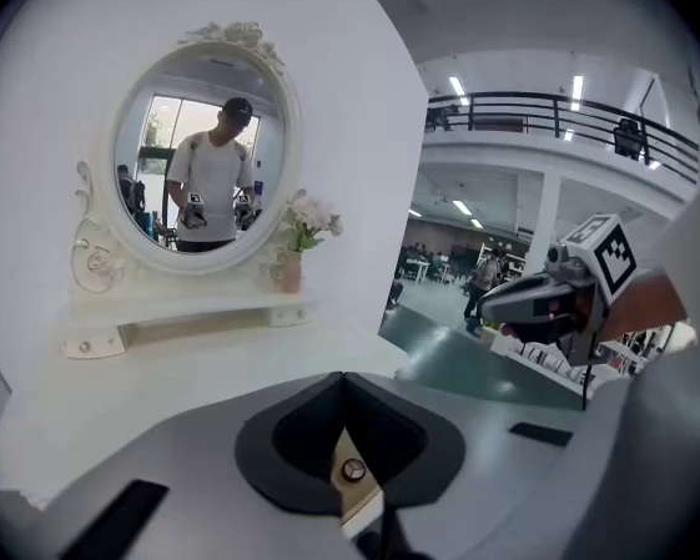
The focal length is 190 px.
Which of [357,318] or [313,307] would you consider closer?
[313,307]

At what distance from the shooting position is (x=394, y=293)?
3410 mm

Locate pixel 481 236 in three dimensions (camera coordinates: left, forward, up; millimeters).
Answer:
(-3086, 3906, 1028)

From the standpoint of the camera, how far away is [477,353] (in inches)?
87.22

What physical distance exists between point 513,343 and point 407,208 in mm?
2471

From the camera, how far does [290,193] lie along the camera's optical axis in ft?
1.704

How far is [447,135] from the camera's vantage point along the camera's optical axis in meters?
2.295

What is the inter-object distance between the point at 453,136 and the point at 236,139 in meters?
3.162

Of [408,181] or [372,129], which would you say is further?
[408,181]

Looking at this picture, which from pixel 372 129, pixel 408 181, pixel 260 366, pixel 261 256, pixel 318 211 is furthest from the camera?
pixel 408 181

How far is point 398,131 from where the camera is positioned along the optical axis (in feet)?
2.584

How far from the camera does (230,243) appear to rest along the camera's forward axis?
470mm

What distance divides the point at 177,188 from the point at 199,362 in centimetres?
42.8

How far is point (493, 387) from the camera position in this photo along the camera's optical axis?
5.154 ft

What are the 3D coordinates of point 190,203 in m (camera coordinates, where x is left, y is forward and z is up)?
(0.414, 0.381, 0.201)

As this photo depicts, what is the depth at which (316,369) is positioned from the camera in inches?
16.16

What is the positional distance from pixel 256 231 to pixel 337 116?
491mm
